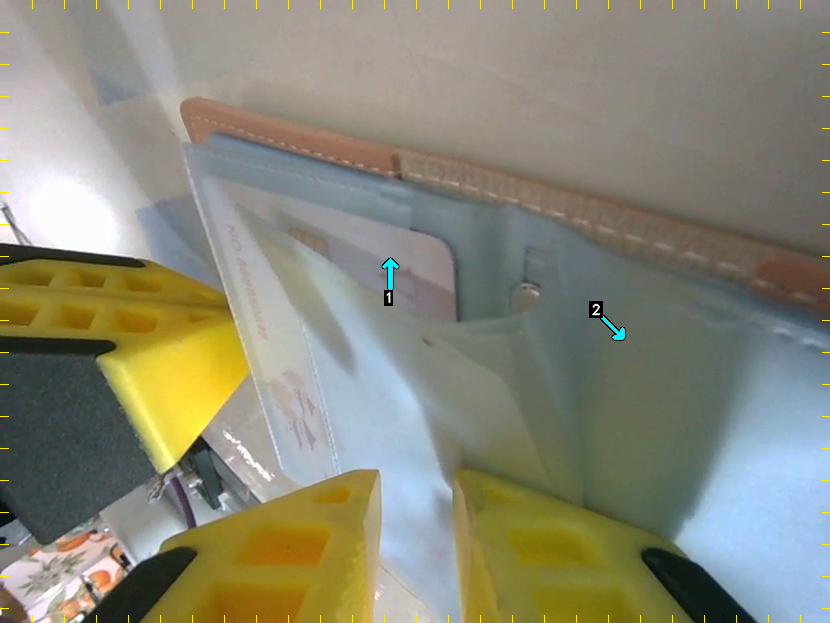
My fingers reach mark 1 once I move 5 millimeters to the left, 46 millimeters up and 0 millimeters back.
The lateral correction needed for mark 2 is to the right.
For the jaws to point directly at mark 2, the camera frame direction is up.
